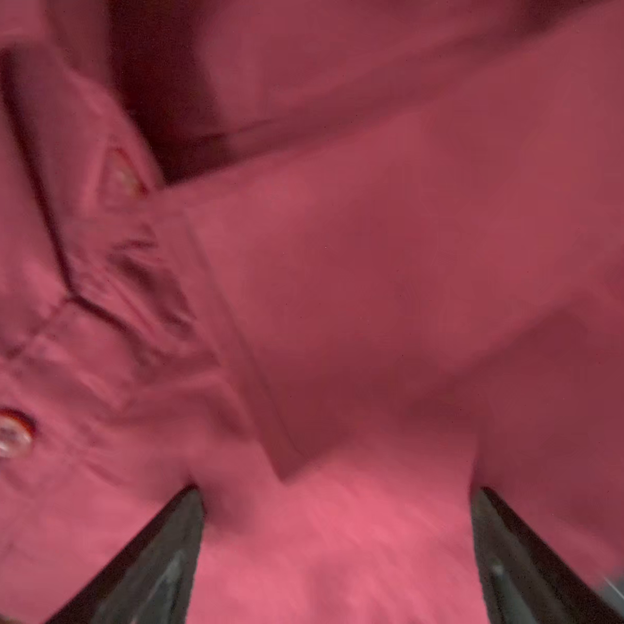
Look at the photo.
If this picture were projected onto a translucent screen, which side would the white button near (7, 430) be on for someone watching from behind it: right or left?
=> right
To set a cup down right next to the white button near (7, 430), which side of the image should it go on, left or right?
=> left
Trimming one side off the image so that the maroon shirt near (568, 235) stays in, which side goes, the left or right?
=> left
